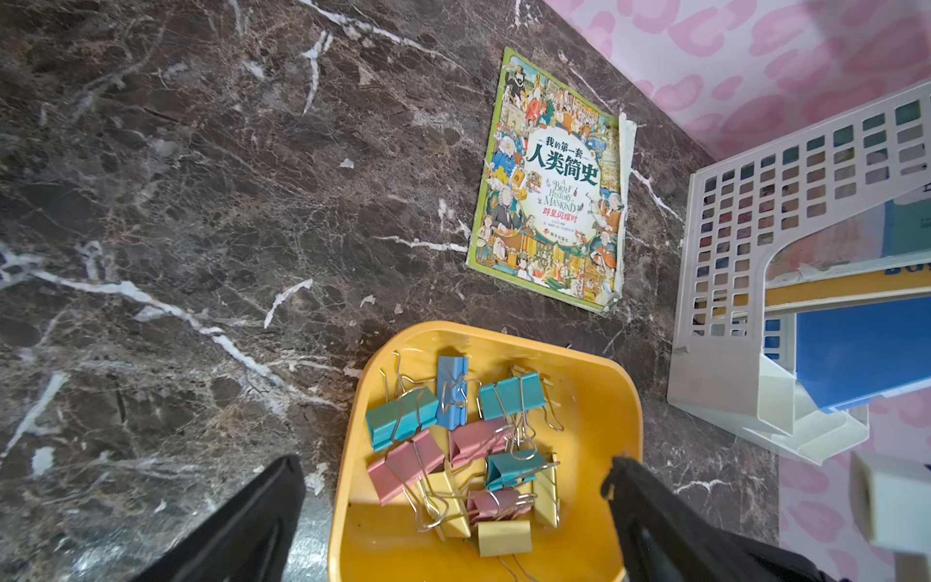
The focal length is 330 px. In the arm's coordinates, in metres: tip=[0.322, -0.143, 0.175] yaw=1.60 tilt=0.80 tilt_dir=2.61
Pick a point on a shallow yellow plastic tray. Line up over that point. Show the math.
Shallow yellow plastic tray: at (379, 550)
Where the gripper would land: (347, 404)
Offset right in the image: about 0.024 m
Offset up in the image: about -0.092 m
Image right, in the arm's axes = (cos(yaw), sin(yaw)) = (cos(1.60), sin(1.60)) = (-0.029, 1.000)
Image up, in the arm's axes = (-sin(yaw), cos(yaw)) = (-1.000, -0.029)
Move = offset right * image right + offset up * image up = 0.024 * (-0.029, 1.000) + (-0.092) * (-1.000, -0.029) = (0.091, 0.027) m
Target = tip + move = (0.322, -0.143) + (0.091, 0.027) = (0.413, -0.116) m
Distance to move = sqrt(0.091^2 + 0.027^2) = 0.095 m
Already lined up (within 0.02 m)? 0.095 >= 0.02, so no
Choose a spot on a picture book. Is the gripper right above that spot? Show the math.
Picture book: at (551, 213)
Where the gripper would land: (347, 404)
Offset right in the image: about 0.192 m
Offset up in the image: about 0.166 m
Image right, in the arm's axes = (cos(yaw), sin(yaw)) = (cos(1.60), sin(1.60)) = (-0.029, 1.000)
Image up, in the arm's axes = (-sin(yaw), cos(yaw)) = (-1.000, -0.029)
Move = offset right * image right + offset up * image up = 0.192 * (-0.029, 1.000) + 0.166 * (-1.000, -0.029) = (-0.172, 0.187) m
Target = tip + move = (0.322, -0.143) + (-0.172, 0.187) = (0.150, 0.044) m
Distance to move = sqrt((-0.172)^2 + 0.187^2) = 0.254 m
Lined up (within 0.02 m)? 0.254 >= 0.02, so no
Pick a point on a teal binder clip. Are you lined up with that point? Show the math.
Teal binder clip: at (512, 469)
Where the gripper would land: (347, 404)
Offset right in the image: about 0.125 m
Offset up in the image: about -0.054 m
Image right, in the arm's axes = (cos(yaw), sin(yaw)) = (cos(1.60), sin(1.60)) = (-0.029, 1.000)
Image up, in the arm's axes = (-sin(yaw), cos(yaw)) = (-1.000, -0.029)
Move = offset right * image right + offset up * image up = 0.125 * (-0.029, 1.000) + (-0.054) * (-1.000, -0.029) = (0.050, 0.127) m
Target = tip + move = (0.322, -0.143) + (0.050, 0.127) = (0.372, -0.016) m
Distance to move = sqrt(0.050^2 + 0.127^2) = 0.136 m
Lined up (within 0.02 m)? 0.136 >= 0.02, so no
